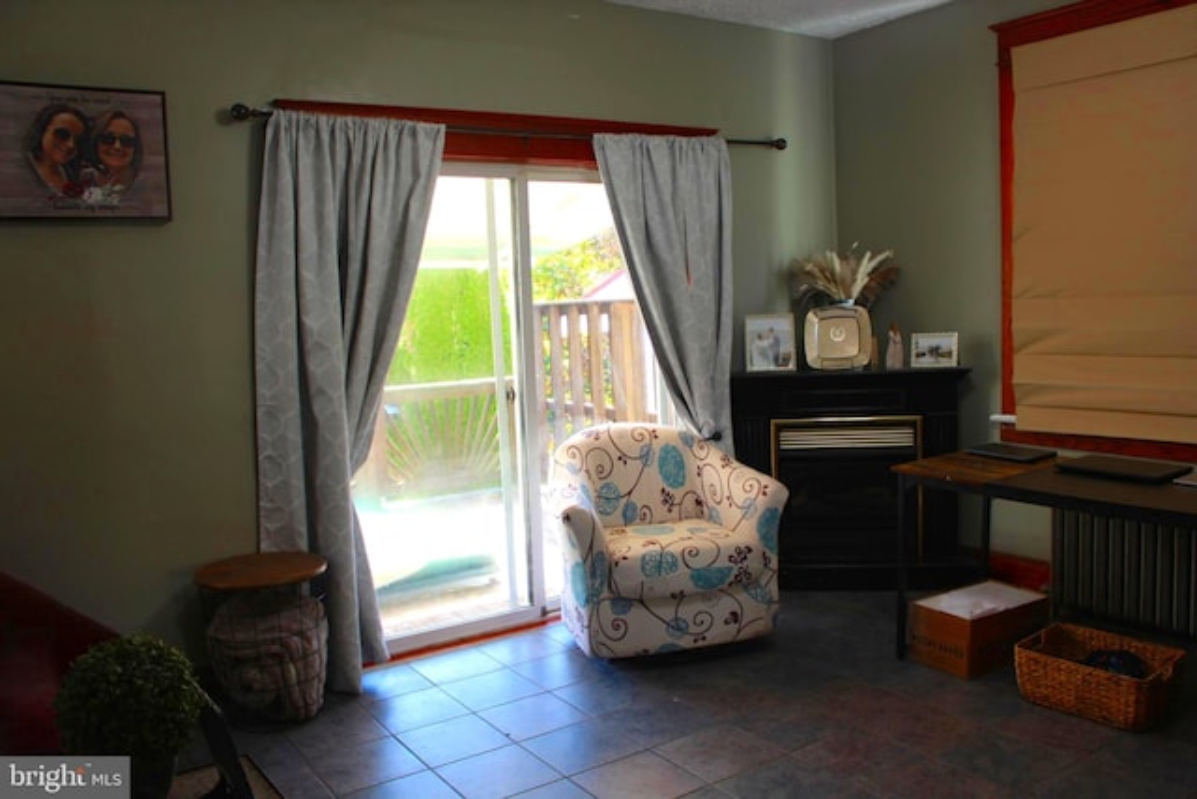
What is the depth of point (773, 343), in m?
4.621
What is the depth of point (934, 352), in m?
4.438
